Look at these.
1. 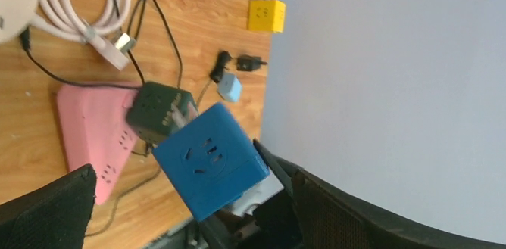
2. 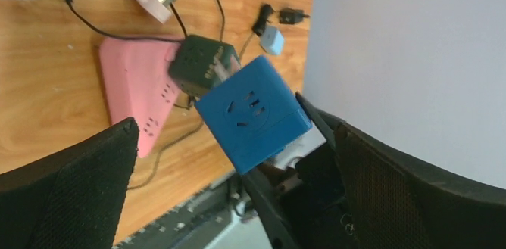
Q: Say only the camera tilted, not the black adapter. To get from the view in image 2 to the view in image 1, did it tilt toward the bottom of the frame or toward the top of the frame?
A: toward the top of the frame
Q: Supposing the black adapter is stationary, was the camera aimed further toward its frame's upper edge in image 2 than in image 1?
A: no
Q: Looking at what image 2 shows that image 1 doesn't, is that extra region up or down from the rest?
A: down
